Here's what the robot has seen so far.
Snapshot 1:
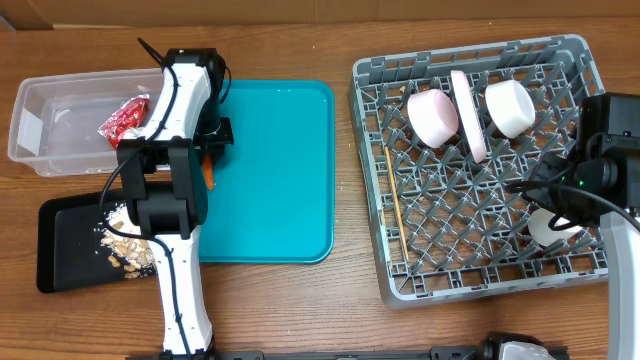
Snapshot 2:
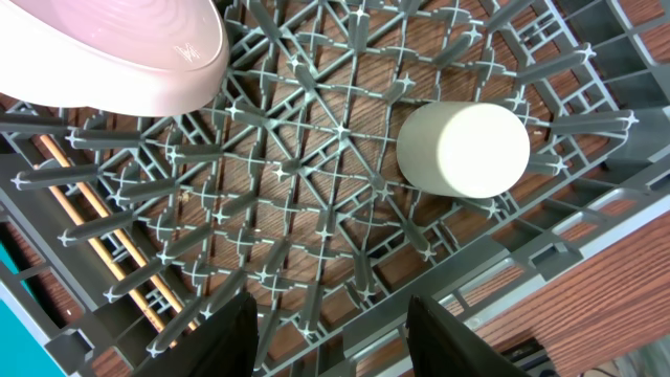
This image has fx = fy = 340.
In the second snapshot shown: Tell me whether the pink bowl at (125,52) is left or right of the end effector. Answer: left
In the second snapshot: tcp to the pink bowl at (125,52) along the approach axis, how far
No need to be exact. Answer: roughly 114 millimetres
